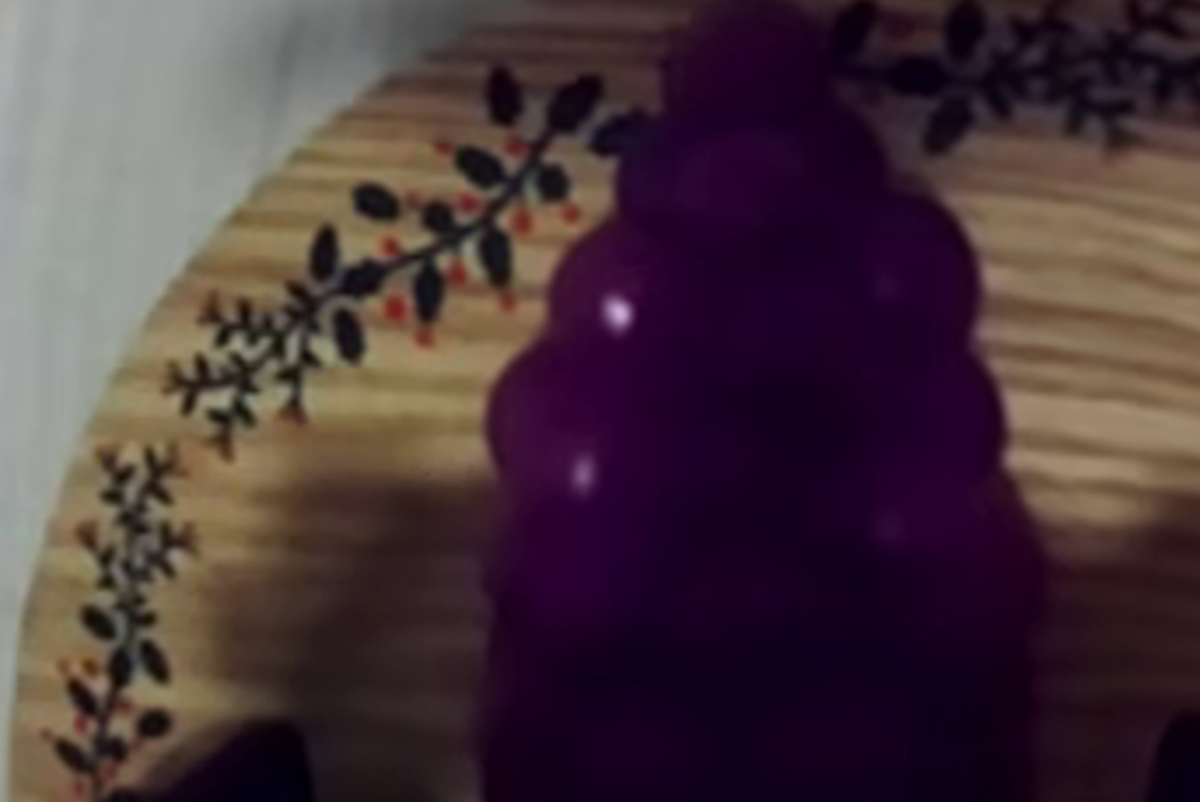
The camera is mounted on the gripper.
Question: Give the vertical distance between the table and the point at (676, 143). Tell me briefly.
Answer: Its height is 38 millimeters.

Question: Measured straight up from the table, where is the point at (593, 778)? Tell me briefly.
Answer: Its height is 52 millimeters.

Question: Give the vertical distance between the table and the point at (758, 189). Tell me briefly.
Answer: Its height is 40 millimeters.

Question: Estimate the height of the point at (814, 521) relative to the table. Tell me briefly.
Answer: Its height is 47 millimeters.

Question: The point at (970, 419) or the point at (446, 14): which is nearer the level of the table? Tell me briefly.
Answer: The point at (446, 14) is lower.

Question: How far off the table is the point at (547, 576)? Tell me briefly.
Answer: Its height is 49 millimeters.

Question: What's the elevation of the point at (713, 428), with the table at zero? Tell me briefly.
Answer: It's 48 millimeters up.

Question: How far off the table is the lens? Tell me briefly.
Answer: The camera is at 174 millimeters.

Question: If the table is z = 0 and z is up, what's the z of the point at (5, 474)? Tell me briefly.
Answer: Its height is 0 millimeters.

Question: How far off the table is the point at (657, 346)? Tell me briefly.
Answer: It's 46 millimeters up.

